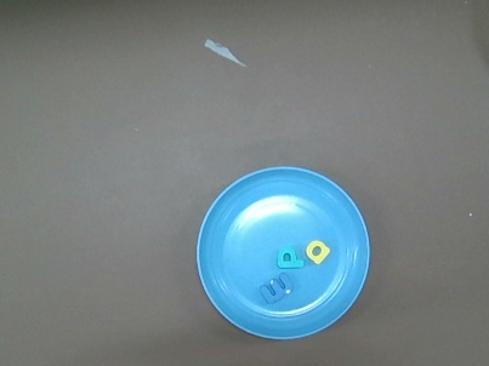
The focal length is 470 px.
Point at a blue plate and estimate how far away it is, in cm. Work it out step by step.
Position in the image: (262, 280)
Edge pixels: (222, 314), (344, 192)
Apparent span = √((344 − 222)² + (314 − 192)²) = 173 px
Physical span ≈ 19.7 cm
Depth = focal length × physical span / apparent span = 470 × 19.7 / 173 = 53.5 cm
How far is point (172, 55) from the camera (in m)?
0.547
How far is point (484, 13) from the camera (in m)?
0.556
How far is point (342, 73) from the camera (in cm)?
55.4
